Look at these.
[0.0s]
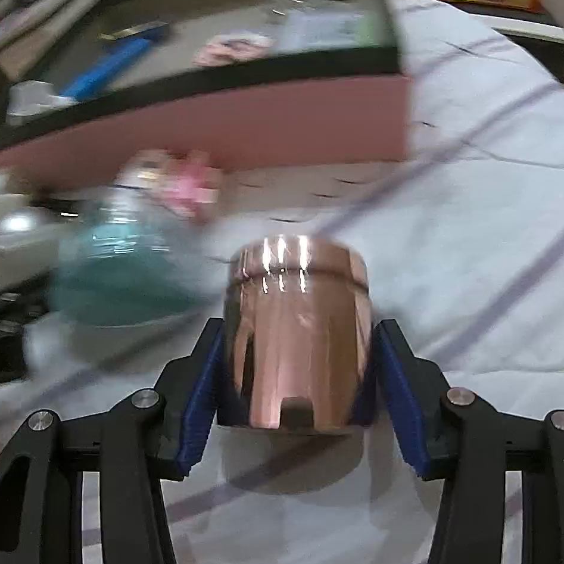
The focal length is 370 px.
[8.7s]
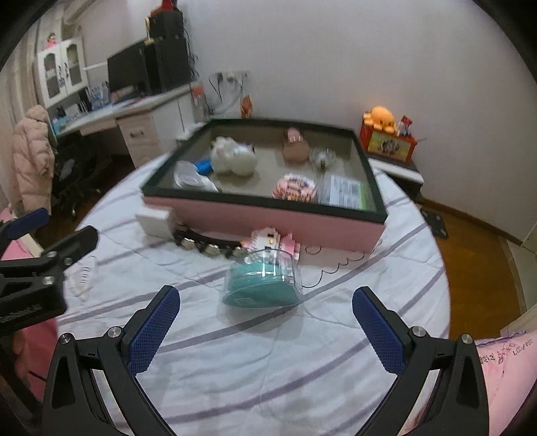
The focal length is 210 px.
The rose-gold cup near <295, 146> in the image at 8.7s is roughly 1.7 inches across.
